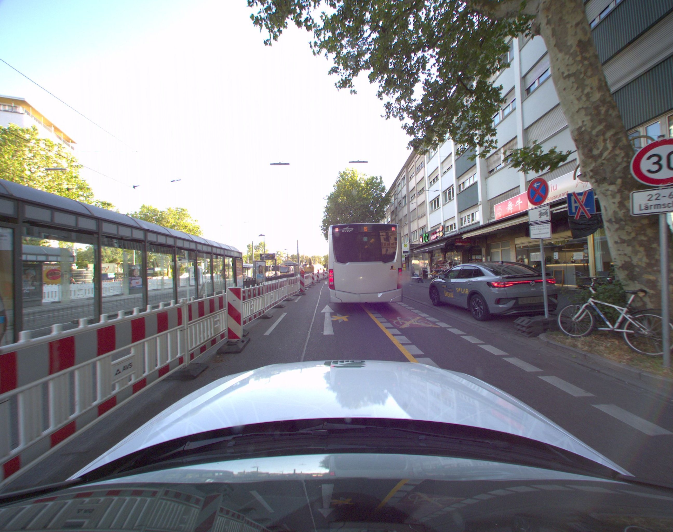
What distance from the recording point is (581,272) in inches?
200

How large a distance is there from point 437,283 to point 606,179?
19.3ft

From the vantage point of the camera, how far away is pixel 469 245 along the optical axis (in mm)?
18206

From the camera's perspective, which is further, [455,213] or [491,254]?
[455,213]

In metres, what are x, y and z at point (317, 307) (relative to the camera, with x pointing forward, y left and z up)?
(9.75, 0.92, -1.66)

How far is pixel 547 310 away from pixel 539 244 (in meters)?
10.6

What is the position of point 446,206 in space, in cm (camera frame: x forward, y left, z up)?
(2349, -986, 531)

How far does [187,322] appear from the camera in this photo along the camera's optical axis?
12.5 feet

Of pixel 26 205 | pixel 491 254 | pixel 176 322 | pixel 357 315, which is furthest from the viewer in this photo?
pixel 491 254

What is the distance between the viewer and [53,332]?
78.3 inches

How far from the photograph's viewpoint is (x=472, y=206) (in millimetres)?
18763

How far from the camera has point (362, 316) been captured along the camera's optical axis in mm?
8104

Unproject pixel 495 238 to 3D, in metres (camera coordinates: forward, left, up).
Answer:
(16.36, -10.02, 1.70)

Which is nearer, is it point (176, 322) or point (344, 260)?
point (176, 322)

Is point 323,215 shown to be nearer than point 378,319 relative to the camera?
No

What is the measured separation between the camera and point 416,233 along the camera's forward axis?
33595 millimetres

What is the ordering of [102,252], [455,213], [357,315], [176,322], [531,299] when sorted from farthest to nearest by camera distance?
[455,213], [357,315], [531,299], [102,252], [176,322]

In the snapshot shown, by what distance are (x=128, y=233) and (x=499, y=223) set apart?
14.6m

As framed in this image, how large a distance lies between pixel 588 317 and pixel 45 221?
965 cm

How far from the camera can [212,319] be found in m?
4.64

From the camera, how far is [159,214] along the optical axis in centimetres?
5857

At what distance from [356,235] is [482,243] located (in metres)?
13.3

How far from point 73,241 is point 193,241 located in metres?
3.17
